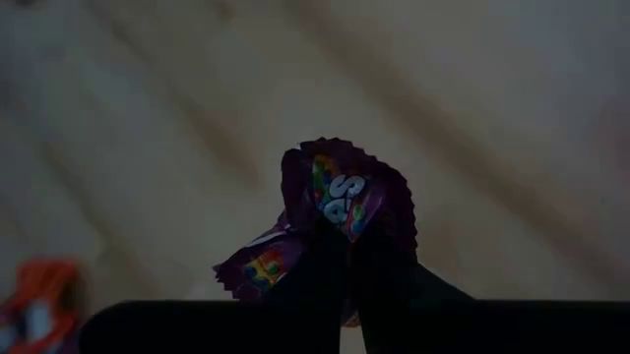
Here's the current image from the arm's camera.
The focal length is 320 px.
Is the surface at [443, 143] or the purple candy seen at [334, 202] the nearer one?
The purple candy seen at [334, 202] is nearer.
distance from camera to the surface at [79, 35]?
Looks like 30.7 cm.
what is distance between the surface at [79, 35] and the purple candy seen at [334, 202]
34.6 cm
Estimate how far from the lens the surface at [255, 153] is.
The surface at [255, 153] sits about 26.9 cm away.
Measure how far the surface at [154, 33] and the surface at [463, 243] are from each other.
Somewhere around 32.7 cm.
Work out which of the surface at [463, 243] and the surface at [304, 218] is closer to the camera.
It looks like the surface at [304, 218] is nearer.
